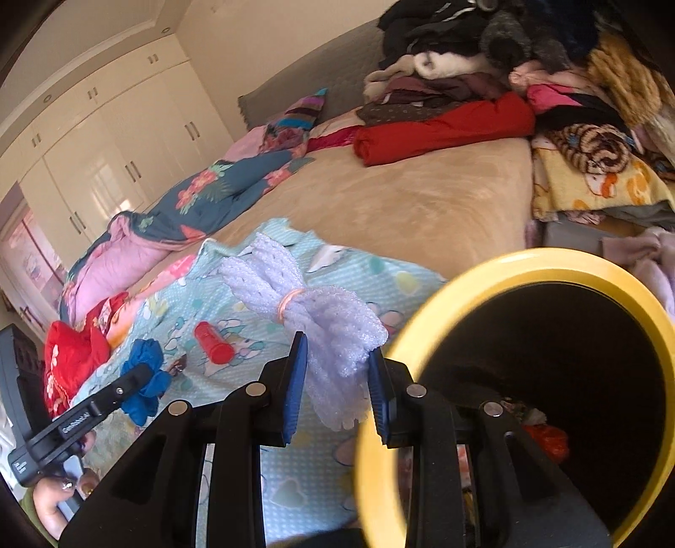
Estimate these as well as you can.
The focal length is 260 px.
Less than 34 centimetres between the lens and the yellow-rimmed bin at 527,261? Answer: Yep.
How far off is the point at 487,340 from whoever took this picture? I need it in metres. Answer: Approximately 0.177 metres.
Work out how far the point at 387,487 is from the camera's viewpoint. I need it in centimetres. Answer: Approximately 10.1 centimetres.
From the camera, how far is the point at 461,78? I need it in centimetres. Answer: Approximately 50.3 centimetres.
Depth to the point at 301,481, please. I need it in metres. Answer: Approximately 0.160 metres.
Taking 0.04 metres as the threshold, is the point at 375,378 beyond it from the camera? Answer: Yep.
